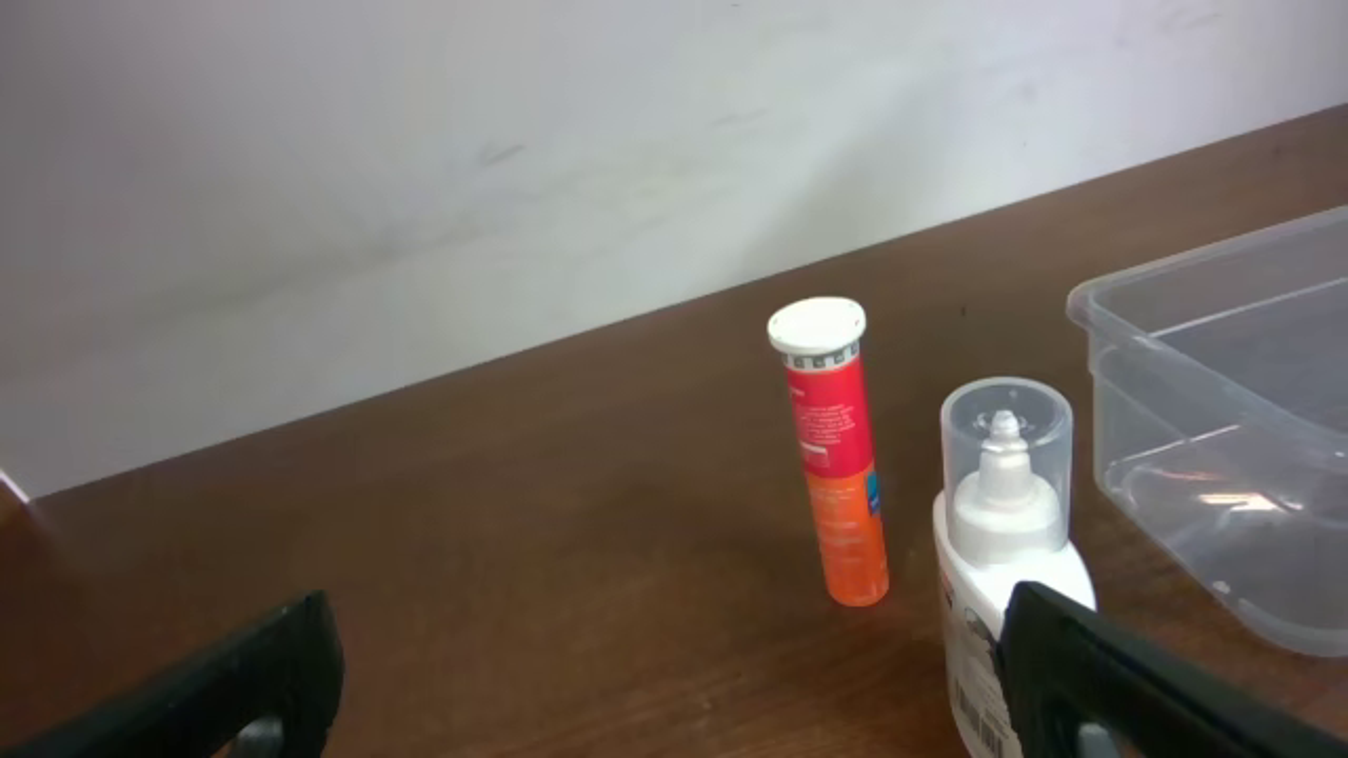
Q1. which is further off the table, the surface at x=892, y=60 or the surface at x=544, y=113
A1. the surface at x=544, y=113

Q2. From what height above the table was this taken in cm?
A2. 25.1 centimetres

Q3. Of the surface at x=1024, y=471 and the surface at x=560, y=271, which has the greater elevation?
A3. the surface at x=1024, y=471

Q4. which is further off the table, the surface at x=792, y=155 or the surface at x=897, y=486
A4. the surface at x=792, y=155

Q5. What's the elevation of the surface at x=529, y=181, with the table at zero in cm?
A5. 14.4 centimetres

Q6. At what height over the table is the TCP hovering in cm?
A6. 17.6 centimetres

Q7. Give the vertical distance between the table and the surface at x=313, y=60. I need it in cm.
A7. 27.2 centimetres

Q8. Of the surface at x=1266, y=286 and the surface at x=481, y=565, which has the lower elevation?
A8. the surface at x=481, y=565

